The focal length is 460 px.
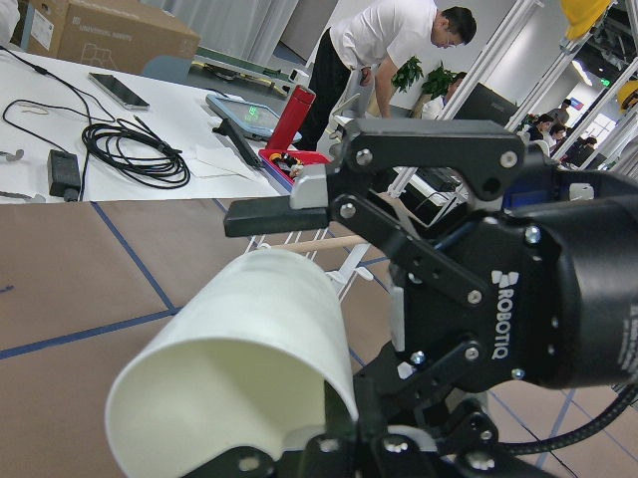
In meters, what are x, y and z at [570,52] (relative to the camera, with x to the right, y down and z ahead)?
(0.902, -0.684, 1.669)

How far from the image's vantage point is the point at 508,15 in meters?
1.19

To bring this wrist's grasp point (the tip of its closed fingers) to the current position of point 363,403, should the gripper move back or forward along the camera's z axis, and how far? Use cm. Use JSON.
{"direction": "back", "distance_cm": 2.1}

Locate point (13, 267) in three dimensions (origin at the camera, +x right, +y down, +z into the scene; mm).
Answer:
(-362, 31, 543)

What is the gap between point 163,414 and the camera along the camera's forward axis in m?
0.16

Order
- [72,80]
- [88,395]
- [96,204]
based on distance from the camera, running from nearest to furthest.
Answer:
1. [88,395]
2. [96,204]
3. [72,80]

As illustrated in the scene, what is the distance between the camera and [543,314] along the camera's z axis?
0.560 ft

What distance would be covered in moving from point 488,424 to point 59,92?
1.18 m

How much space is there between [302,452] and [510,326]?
0.348ft

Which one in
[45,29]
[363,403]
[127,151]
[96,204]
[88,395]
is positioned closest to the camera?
[363,403]

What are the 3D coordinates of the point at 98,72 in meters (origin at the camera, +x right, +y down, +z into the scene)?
(-0.601, -0.454, 1.242)

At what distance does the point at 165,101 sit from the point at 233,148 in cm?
24.3

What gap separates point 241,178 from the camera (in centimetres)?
119.2

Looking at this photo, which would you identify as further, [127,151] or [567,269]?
[127,151]

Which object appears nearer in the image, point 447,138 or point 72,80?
point 447,138

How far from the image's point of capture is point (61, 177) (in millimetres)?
789

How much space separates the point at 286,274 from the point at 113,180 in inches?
33.07

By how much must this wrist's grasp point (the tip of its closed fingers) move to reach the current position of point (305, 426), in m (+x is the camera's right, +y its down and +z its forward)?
(-0.019, 0.016, 0.024)

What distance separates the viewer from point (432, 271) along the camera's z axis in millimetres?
168

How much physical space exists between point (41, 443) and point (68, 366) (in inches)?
3.44

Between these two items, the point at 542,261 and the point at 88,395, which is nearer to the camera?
the point at 542,261

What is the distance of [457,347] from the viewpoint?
18.1 centimetres

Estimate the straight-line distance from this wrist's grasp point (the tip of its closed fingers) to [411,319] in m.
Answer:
0.04

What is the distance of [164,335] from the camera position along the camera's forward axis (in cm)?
13.9

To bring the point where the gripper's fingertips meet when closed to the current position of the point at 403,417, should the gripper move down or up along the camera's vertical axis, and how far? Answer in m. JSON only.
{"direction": "down", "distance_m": 0.023}

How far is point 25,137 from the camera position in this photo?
2.852ft

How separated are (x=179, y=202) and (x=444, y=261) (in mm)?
728
